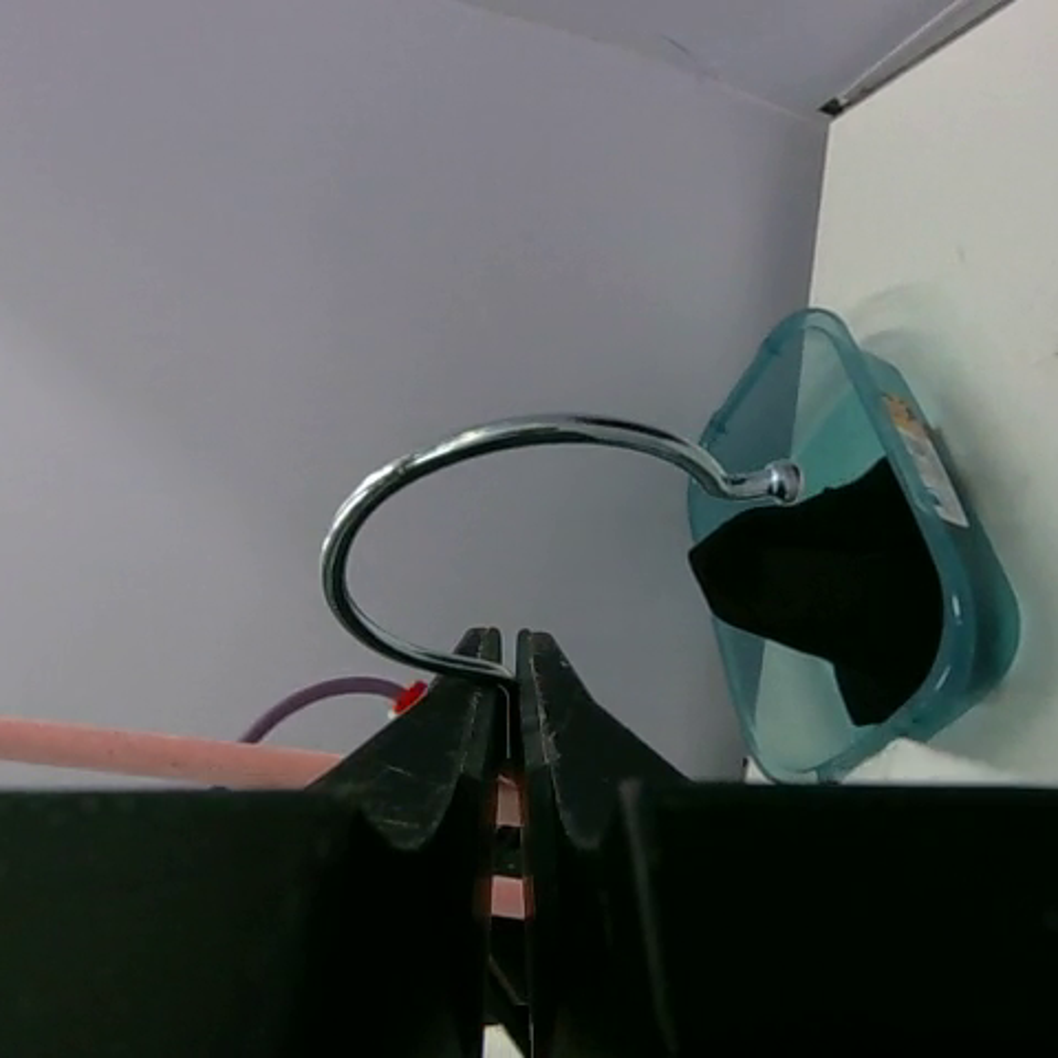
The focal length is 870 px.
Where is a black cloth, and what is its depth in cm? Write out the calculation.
Position in the image: (827, 574)
Edges: (764, 637), (933, 566)
Span in the image = sqrt((933 - 764)**2 + (637 - 566)**2) = 183 px
Real span ~ 11.8 cm
Depth = focal length * real span / span in the image = 870 * 11.8 / 183 = 56.1 cm
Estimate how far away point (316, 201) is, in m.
0.76
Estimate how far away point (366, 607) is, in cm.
78.0
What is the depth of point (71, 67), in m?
0.70
